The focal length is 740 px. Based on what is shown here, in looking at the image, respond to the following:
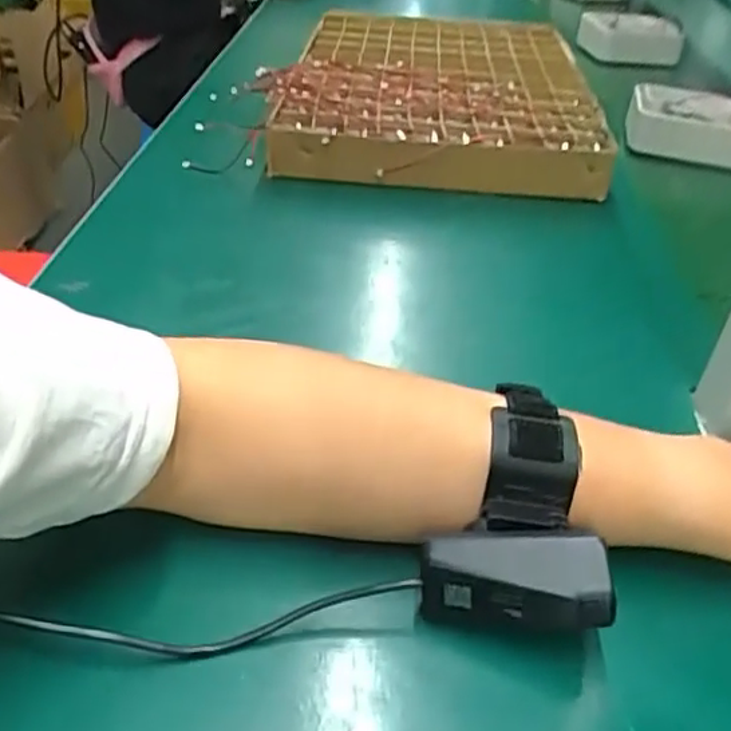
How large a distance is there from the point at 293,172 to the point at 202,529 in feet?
1.282

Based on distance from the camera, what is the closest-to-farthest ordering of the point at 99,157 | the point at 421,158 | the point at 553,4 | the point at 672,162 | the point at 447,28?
the point at 421,158 < the point at 672,162 < the point at 447,28 < the point at 553,4 < the point at 99,157

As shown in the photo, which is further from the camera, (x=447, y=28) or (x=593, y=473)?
(x=447, y=28)

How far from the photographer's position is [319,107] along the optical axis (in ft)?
2.154

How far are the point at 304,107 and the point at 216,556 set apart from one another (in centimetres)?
47.2

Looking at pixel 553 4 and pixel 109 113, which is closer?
pixel 553 4

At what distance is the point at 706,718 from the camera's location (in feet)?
0.885

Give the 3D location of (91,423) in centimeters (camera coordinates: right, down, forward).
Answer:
(-9.2, 2.0, 25.0)

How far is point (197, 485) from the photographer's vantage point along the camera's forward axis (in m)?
0.300

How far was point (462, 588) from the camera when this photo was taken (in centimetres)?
28.1

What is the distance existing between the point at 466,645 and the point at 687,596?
0.095 m

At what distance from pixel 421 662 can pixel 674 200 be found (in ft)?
1.730

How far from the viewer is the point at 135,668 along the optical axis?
27.3cm

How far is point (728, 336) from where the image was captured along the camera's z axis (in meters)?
0.380

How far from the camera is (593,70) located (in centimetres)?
101.0

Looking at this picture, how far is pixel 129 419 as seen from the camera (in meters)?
0.260

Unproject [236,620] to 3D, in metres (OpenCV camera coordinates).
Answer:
(-0.050, 0.099, 0.288)

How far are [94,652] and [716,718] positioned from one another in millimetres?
229

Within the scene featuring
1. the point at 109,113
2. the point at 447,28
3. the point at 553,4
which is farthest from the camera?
the point at 109,113

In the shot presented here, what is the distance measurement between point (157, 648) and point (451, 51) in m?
0.754

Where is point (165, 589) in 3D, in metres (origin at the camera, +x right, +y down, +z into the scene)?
(-0.079, 0.089, 0.294)

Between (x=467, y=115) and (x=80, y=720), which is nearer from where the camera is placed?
(x=80, y=720)

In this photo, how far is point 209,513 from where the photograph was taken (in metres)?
0.316
